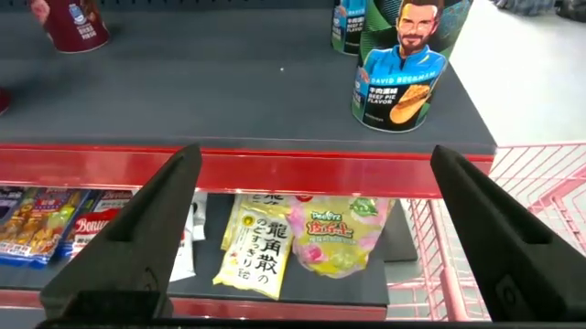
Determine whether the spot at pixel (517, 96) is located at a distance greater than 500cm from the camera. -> no
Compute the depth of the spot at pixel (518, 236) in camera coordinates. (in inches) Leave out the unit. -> 3.1
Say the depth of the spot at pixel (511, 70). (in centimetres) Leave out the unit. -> 202.9
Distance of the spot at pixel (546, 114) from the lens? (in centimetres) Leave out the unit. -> 173.5
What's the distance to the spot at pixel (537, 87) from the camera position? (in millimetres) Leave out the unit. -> 1903
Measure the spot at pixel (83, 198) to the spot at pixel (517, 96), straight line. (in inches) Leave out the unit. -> 89.4
